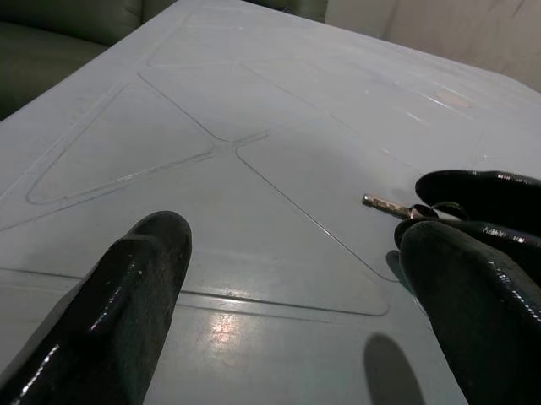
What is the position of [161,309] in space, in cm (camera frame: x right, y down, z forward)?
(-2.6, 2.5, 7.8)

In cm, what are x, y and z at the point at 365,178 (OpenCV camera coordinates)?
(5.4, -1.4, 20.3)

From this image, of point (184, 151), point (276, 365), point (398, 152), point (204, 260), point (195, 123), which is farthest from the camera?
point (398, 152)

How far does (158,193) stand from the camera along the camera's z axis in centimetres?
14.4

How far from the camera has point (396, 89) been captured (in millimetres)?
411

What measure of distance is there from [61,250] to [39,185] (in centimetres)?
3.8

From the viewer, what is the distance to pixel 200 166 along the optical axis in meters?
0.169

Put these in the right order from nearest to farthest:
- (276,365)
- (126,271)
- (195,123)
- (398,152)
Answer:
(126,271)
(276,365)
(195,123)
(398,152)

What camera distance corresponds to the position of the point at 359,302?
0.124 metres

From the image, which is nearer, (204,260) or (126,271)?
(126,271)

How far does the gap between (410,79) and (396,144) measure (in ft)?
0.913

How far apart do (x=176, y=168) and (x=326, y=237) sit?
77 mm

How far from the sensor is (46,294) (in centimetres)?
9.5

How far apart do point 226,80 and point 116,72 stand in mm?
85

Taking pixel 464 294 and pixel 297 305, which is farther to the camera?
pixel 297 305

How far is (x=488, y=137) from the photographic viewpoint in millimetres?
351

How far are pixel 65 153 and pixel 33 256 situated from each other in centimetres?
6.3

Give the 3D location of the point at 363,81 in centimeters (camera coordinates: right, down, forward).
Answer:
(10.4, -14.3, 40.3)

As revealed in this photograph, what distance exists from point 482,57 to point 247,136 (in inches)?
42.30

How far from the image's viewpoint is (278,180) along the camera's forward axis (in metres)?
0.177

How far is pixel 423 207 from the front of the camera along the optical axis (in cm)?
16.8

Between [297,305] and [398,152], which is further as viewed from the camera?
[398,152]

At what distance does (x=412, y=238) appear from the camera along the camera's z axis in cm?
9.7
